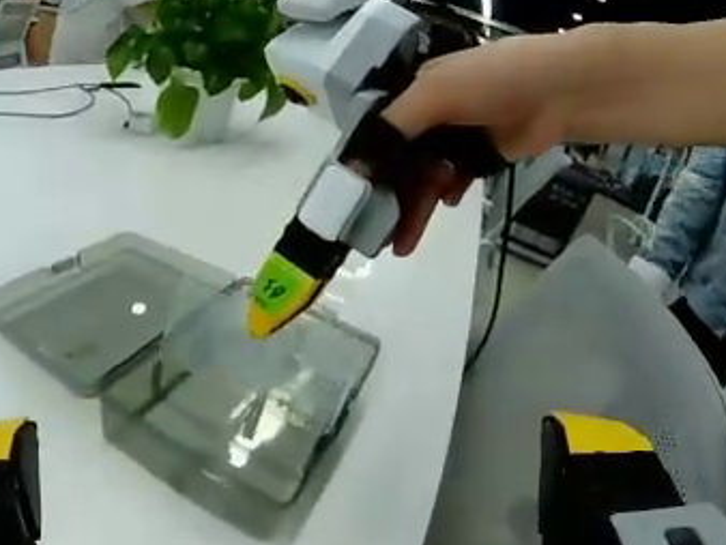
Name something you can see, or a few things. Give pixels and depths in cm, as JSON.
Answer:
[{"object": "box", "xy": [213, 387], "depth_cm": 28.1}]

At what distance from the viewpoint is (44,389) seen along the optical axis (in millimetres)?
216

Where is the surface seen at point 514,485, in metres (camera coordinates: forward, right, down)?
(0.268, 0.106, 0.143)

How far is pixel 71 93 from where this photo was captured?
2.468 feet

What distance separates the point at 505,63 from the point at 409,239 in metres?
0.11

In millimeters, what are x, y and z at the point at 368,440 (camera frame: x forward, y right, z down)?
(291, 7, 114)

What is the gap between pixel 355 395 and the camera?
267mm

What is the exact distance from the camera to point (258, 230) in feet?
1.65

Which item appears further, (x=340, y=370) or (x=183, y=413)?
(x=340, y=370)

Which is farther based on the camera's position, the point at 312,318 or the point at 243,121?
the point at 243,121

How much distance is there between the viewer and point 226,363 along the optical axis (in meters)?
0.30

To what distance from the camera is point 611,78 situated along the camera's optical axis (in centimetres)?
18.2

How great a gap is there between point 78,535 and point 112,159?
51.7cm

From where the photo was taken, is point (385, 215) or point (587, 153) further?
point (587, 153)

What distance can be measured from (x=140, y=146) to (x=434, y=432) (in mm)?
572

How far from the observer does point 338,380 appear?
0.33 metres

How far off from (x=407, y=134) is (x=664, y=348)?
0.22m

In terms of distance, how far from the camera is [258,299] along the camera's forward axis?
21.3 cm
